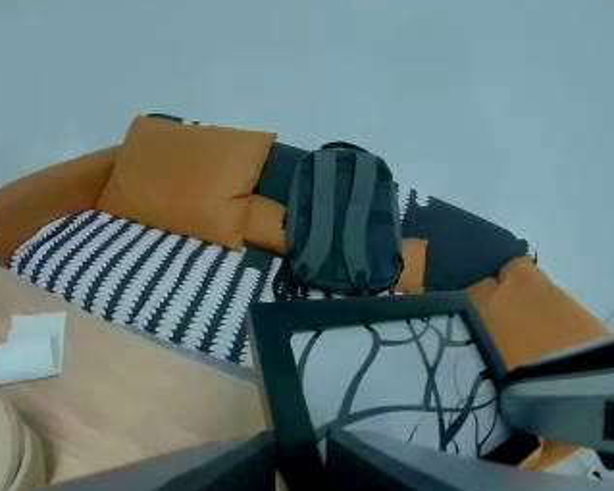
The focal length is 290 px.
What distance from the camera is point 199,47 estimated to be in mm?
922

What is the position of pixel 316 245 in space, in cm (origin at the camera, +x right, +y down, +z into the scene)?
(2.6, -0.1, 78.5)

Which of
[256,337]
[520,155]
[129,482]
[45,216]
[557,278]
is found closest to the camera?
[129,482]

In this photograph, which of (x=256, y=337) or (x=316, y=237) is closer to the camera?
(x=256, y=337)

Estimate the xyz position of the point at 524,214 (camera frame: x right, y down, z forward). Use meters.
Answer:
(0.782, -0.132, 0.927)

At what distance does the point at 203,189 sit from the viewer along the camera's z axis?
2.755 feet

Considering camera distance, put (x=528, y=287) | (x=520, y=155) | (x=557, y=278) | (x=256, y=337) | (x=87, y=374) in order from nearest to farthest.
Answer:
(x=256, y=337) → (x=87, y=374) → (x=528, y=287) → (x=520, y=155) → (x=557, y=278)

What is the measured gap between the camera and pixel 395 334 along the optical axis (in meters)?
0.13

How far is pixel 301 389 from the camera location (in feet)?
0.35

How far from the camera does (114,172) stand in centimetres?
87.9

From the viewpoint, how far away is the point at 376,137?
0.95 m

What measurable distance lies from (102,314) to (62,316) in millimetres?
162

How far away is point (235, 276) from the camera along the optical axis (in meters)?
0.75

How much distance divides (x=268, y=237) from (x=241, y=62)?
61.9 centimetres

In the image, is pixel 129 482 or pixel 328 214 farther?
pixel 328 214

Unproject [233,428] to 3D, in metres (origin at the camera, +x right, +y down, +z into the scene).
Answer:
(-0.101, 0.252, 0.344)

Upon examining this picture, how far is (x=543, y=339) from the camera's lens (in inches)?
24.90

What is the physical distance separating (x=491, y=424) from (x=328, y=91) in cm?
99.7

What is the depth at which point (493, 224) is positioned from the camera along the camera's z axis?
94.8cm

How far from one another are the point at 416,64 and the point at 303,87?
1.197 ft

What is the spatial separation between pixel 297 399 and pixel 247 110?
106.2cm

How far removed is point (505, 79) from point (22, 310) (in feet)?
4.45

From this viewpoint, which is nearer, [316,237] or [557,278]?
[316,237]
